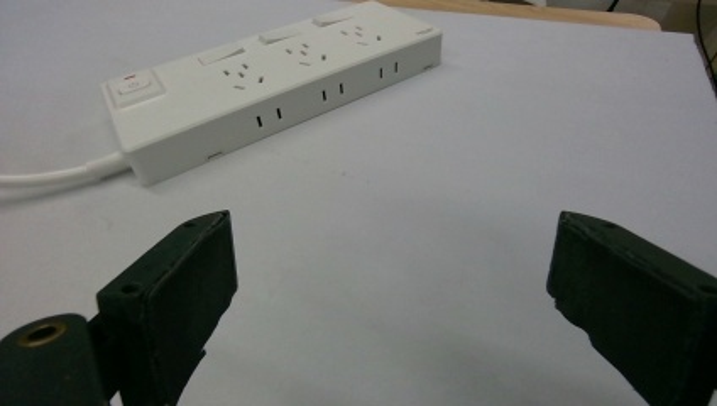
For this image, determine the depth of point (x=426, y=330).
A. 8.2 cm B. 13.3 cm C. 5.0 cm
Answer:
B
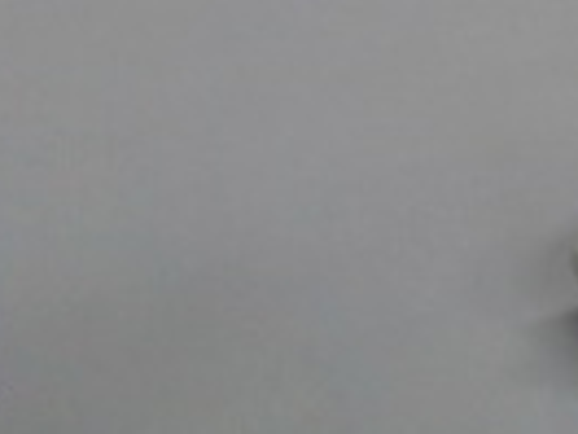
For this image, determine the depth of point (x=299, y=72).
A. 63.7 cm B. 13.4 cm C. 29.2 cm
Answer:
C
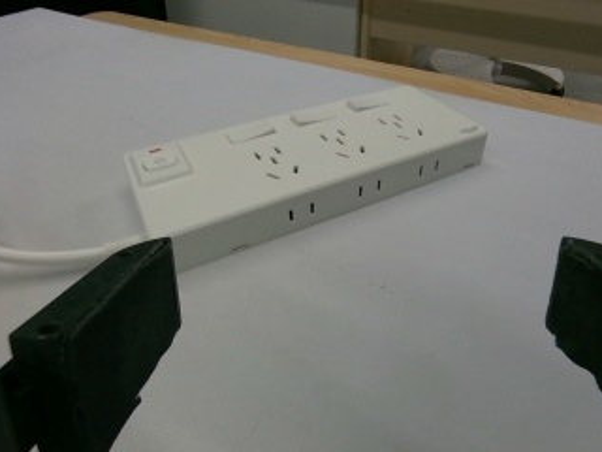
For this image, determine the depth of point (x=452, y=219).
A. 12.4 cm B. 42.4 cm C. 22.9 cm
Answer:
C
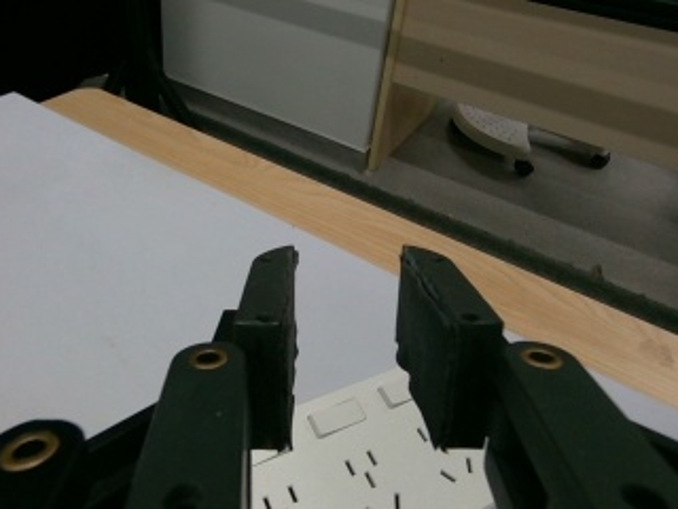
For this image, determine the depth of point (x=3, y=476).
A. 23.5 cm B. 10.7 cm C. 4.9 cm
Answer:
C
